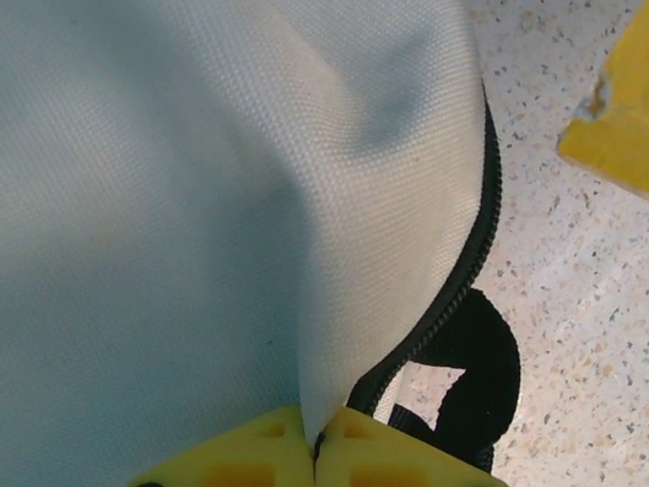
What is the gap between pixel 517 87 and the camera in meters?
0.17

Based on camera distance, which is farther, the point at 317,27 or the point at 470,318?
the point at 470,318

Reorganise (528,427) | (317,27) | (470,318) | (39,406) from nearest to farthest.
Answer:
(317,27) < (39,406) < (470,318) < (528,427)

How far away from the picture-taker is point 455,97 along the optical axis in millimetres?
91

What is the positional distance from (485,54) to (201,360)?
141 millimetres

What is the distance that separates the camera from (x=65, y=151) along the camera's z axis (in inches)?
4.33

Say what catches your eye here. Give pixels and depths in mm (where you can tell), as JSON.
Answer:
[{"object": "black strap", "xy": [491, 368]}, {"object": "dark zipper", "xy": [463, 270], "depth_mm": 98}, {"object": "cream fabric", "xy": [162, 184]}]

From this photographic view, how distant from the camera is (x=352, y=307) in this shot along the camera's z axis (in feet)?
0.28

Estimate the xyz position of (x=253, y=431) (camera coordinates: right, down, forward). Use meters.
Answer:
(-0.012, 0.031, 0.077)

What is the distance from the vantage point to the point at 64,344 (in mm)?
114

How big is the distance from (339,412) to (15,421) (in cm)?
8.7

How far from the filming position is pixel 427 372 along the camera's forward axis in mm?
157

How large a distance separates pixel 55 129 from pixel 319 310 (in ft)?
0.26

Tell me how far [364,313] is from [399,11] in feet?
0.20

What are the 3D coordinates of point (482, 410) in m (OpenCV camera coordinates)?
(0.044, 0.046, 0.132)

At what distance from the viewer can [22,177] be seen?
0.11 meters

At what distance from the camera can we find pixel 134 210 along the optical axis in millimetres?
109

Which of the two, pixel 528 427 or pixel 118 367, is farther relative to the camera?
pixel 528 427
